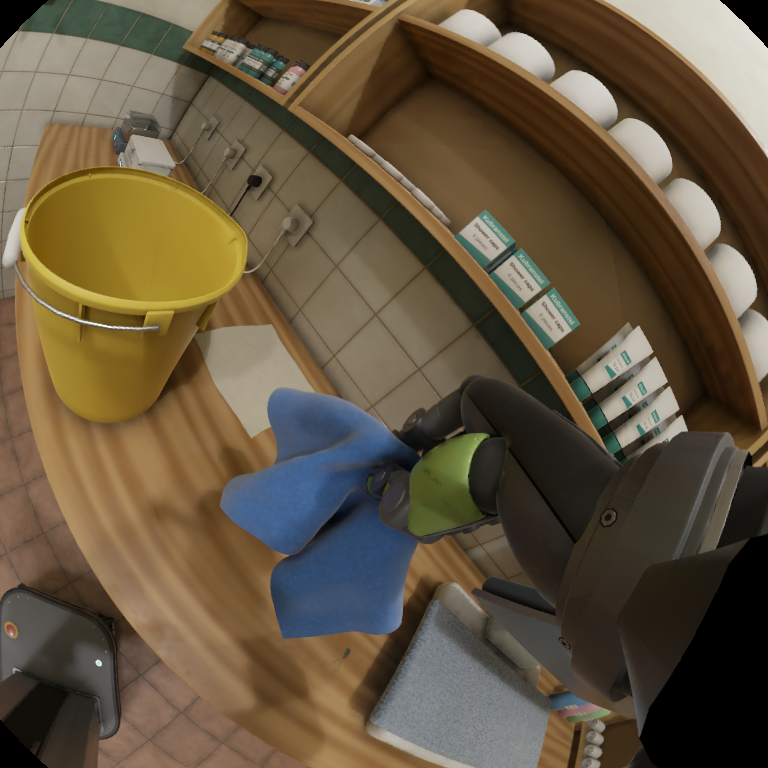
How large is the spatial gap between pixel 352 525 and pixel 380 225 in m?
0.608

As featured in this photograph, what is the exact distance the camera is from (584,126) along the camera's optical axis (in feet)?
0.770

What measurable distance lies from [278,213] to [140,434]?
0.636m

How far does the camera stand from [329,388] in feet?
2.387

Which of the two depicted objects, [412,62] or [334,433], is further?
[412,62]

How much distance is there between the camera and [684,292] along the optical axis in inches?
11.53

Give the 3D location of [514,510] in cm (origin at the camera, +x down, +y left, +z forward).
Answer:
(3.1, -3.2, 6.6)

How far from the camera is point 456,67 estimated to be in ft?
1.085

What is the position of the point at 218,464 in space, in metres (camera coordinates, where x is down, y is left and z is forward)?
(0.125, 0.257, 0.419)

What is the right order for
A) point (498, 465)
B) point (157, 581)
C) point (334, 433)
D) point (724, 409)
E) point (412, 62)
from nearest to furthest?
point (498, 465) → point (334, 433) → point (157, 581) → point (724, 409) → point (412, 62)

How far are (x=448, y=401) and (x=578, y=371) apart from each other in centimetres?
36.1

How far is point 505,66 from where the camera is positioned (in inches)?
9.40

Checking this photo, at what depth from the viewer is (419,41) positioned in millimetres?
305

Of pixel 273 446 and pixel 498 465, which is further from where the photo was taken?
pixel 273 446

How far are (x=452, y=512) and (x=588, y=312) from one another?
0.538 metres

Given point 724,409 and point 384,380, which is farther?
point 384,380

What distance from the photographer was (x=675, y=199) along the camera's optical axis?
0.757ft

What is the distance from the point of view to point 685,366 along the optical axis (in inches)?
15.25

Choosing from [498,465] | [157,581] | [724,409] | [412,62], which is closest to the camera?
[498,465]

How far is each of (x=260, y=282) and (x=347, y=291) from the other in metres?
0.285

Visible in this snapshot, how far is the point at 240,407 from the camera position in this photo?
0.511 m

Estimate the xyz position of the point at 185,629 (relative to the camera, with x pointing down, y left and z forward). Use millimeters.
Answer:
(301, 243, 234)

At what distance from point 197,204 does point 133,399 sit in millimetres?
280
